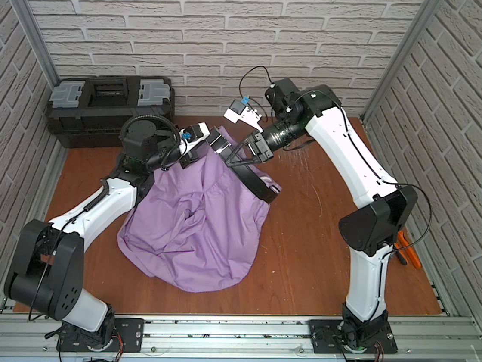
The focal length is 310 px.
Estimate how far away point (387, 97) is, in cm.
115.1
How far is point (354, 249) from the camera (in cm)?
56.4
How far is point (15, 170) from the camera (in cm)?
92.8
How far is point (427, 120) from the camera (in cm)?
93.6
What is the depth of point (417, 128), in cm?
98.4
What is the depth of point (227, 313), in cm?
79.4
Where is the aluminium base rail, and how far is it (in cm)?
(167, 348), 74.1 cm
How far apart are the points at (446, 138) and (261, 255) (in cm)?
60.7
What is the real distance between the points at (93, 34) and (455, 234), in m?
1.209
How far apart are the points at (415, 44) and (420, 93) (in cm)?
16.1
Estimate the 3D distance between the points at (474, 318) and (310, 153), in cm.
60.5
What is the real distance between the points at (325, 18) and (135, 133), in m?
0.720
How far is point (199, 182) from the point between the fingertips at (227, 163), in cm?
16.1
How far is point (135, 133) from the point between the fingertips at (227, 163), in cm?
21.6
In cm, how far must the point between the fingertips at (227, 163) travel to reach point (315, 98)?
23.8
